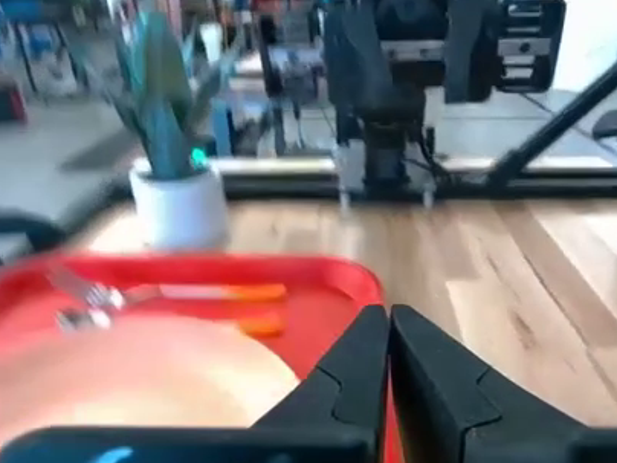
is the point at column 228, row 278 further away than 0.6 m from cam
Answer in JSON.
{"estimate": false}
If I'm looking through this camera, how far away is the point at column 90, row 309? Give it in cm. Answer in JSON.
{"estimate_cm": 44.6}
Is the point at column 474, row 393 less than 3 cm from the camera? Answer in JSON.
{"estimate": false}
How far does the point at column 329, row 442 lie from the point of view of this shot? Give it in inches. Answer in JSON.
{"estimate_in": 1.4}
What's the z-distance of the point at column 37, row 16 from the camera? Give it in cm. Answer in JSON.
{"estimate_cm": 495.9}
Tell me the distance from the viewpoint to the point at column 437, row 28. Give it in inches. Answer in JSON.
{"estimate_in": 11.9}
